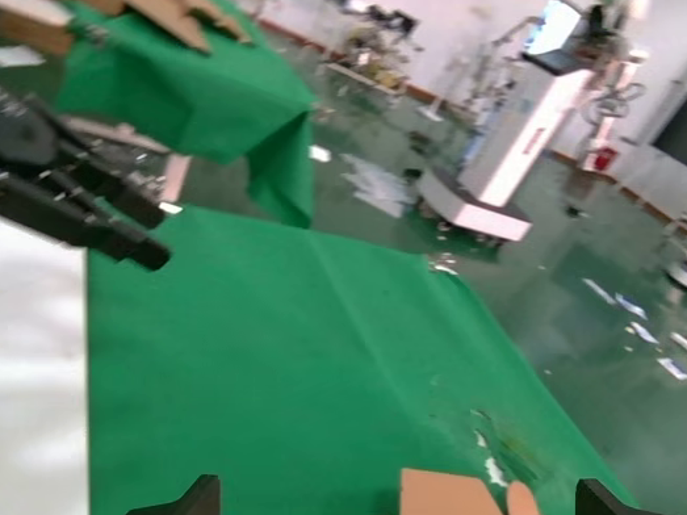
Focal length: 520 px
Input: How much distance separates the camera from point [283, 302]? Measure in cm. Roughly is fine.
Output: Around 61cm.
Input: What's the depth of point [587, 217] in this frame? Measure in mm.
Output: It's about 4813mm away.
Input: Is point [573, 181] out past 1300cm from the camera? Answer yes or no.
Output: no
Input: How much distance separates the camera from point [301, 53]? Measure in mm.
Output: Around 4974mm.
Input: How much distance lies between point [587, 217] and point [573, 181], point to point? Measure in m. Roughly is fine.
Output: Somewhere around 1.09m.
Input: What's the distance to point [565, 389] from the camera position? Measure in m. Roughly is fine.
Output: It's 2.22m away.
